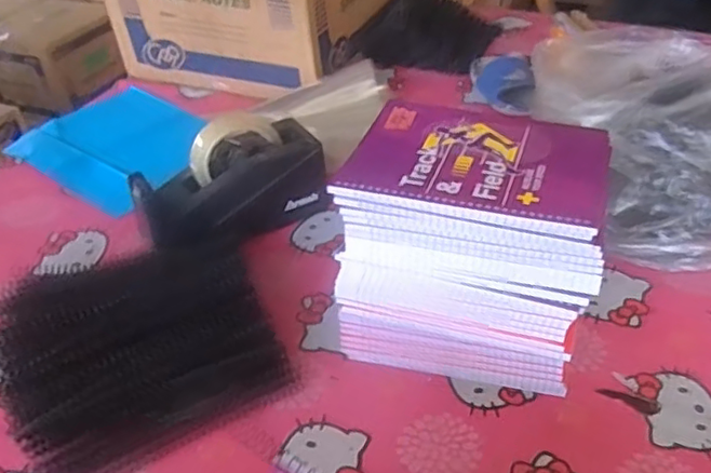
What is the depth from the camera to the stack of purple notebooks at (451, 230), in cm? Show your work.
Opposite edges: (468, 109), (468, 379)
Real span across the view ≈ 23.7 cm
Apparent span = 379 - 109 = 270 px
Focal length ≈ 660 px
Depth = focal length × real span / apparent span = 660 × 23.7 / 270 = 57.9 cm
